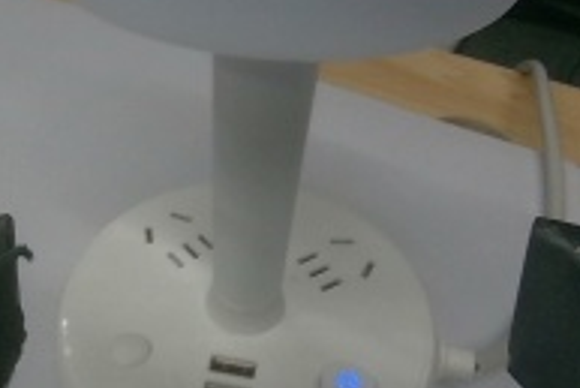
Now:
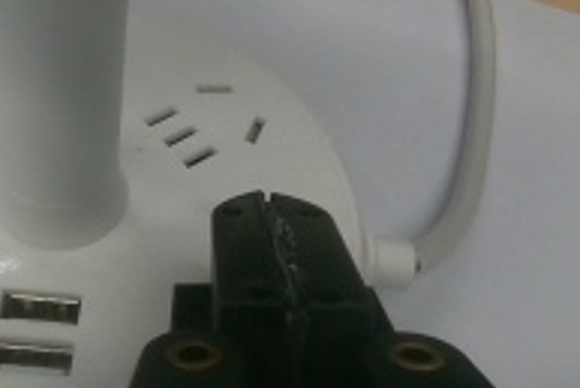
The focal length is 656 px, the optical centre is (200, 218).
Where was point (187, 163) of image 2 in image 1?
[322, 288]
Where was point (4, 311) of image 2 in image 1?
[212, 367]
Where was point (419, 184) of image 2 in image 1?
[493, 312]
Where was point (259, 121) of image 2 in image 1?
[371, 264]
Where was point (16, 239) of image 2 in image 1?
[219, 327]
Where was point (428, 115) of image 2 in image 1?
[505, 261]
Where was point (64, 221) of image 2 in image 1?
[249, 318]
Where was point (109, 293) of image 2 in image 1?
[272, 362]
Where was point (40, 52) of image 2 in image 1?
[250, 230]
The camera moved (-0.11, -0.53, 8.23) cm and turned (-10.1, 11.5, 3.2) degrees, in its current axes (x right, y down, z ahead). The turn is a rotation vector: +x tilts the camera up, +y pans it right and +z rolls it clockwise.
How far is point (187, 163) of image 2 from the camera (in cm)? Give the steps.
Same point in image 1: (322, 288)
Lens distortion: small
Corrected for the turn = (322, 288) rotated by (10.1, -11.5, -3.2) degrees = (189, 168)
Disparity in y = 168 − 163 = 5 px, too small to triangulate
Depth ≈ 13.0 cm
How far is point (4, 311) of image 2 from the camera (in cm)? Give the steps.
Same point in image 1: (212, 367)
Lens distortion: small
Corrected for the turn = (212, 367) rotated by (10.1, -11.5, -3.2) degrees = (85, 253)
Disparity in x = 85 − 4 = 81 px
Pixels from centre = 85 − 200 = -115 px
Depth = (focal length × move right − pixels from centre × move ahead) / disparity = (656 × (-0.11) − (-115) × 8.23) / 81 = (-72.16 − (-946.45)) / 81 = 874.29 / 81 = 10.8 cm
